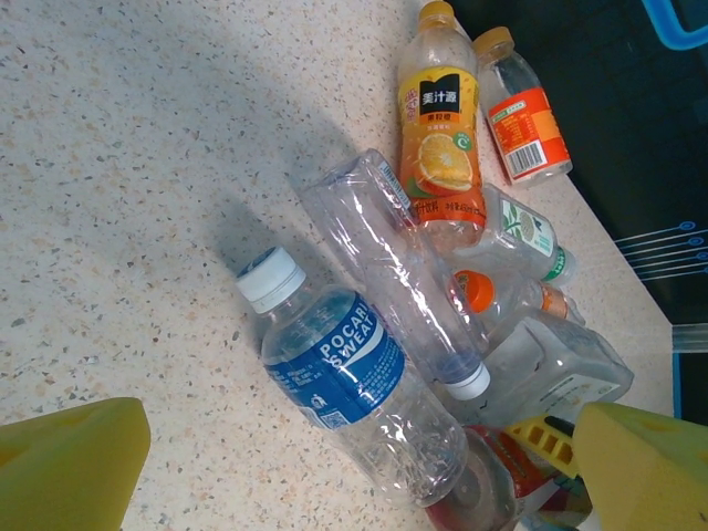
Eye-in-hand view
> Report the depth value at the juice bottle at <439, 144>. Report lengths in cm.
30.0 centimetres
> Is the blue bottle at <332, 376> more than 33 centimetres from where the picture was taken?
no
> Report the point-to-point distance between the blue bottle at <332, 376> and the spot at pixel <250, 320>. Report lengths in cm.
6.5 centimetres
> Please tell me the depth of the spot at pixel <253, 391> as seen from the camera. Report lengths in cm.
23.4 centimetres
> The spot at pixel <606, 238> is how far from the camera? Report lengths in cm.
61.9 centimetres
> Find the real distance, not the image one, between the spot at pixel <669, 363> and the juice bottle at <439, 144>. Report lengths in cm.
66.6 centimetres
> Length of the straight line joining the spot at pixel <253, 391> and the spot at pixel <34, 95>? Report lengths in cm.
17.5 centimetres
> For this image, determine the depth of the spot at pixel <250, 320>. Report lengths in cm.
24.0 centimetres
